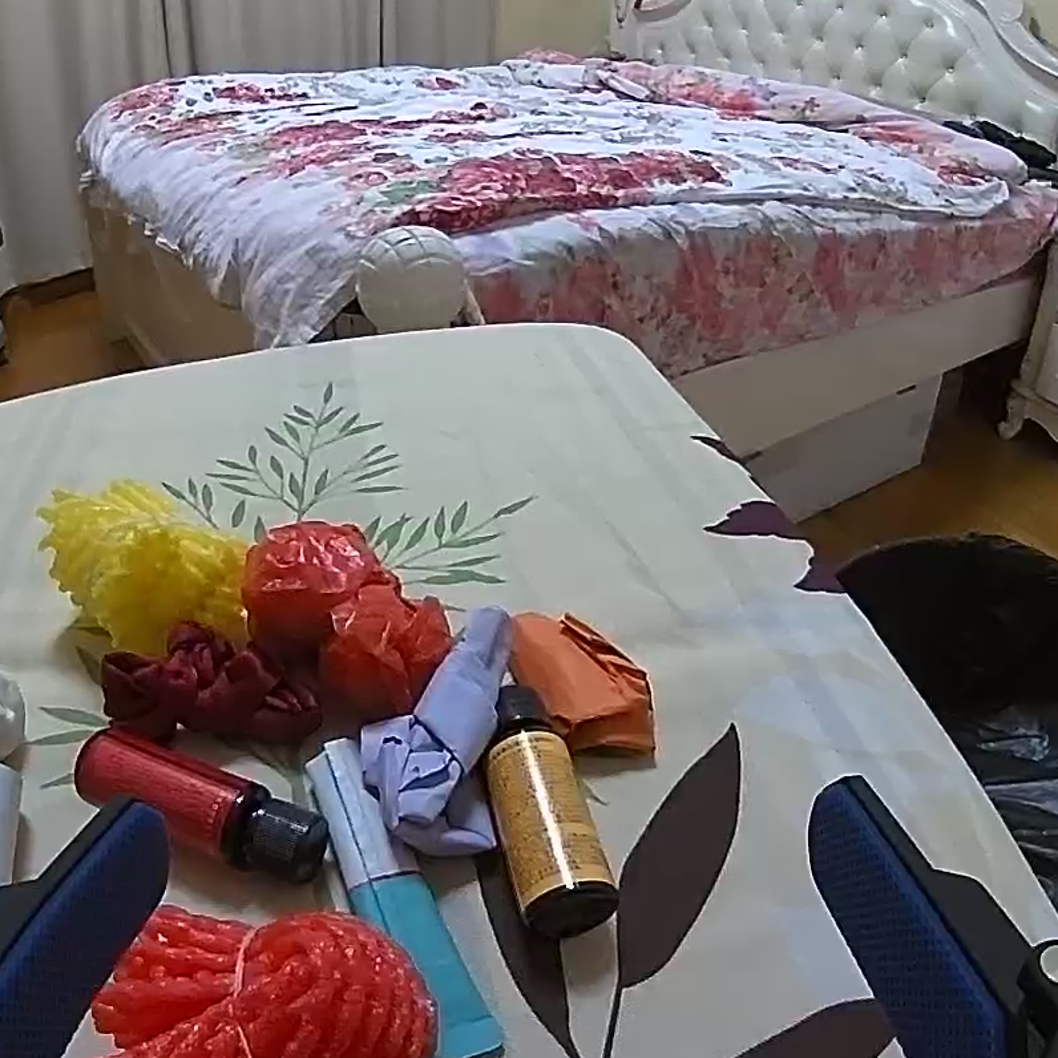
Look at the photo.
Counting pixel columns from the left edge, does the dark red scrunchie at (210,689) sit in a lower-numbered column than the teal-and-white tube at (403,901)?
yes
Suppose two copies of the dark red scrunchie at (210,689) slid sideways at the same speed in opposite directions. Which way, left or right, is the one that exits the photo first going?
left
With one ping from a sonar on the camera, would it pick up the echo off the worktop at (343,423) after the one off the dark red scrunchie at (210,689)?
yes
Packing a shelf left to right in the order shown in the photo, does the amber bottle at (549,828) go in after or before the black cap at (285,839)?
after
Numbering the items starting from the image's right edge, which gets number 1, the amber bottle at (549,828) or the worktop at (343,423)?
the amber bottle
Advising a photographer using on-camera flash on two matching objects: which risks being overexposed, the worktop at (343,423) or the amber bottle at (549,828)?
the amber bottle
